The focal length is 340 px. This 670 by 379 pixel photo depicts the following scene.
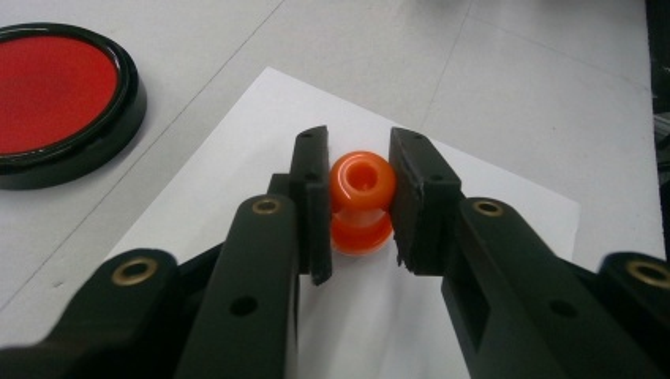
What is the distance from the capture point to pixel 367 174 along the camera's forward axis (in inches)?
3.81

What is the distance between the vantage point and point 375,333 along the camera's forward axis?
0.355ft

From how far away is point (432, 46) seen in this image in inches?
7.04

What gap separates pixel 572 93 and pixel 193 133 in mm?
186

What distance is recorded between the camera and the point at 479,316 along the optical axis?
6.6 cm

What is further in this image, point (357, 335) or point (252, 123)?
point (252, 123)

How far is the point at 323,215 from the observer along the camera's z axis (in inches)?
3.01

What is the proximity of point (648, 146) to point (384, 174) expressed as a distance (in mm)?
156

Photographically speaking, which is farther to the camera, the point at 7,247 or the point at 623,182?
the point at 623,182

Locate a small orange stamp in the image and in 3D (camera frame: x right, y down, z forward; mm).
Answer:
(361, 199), at (7, 3, 93)

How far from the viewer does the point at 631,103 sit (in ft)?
0.59

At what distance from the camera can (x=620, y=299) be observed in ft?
0.18

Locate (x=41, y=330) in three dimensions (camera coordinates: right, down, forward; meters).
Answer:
(-0.083, 0.040, 0.097)

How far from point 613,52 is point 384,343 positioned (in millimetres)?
215

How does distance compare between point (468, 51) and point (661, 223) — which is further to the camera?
point (468, 51)

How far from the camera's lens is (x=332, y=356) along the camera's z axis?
104 millimetres

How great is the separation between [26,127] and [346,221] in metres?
0.11

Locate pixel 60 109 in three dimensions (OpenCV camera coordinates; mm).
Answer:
(-95, -28, 118)
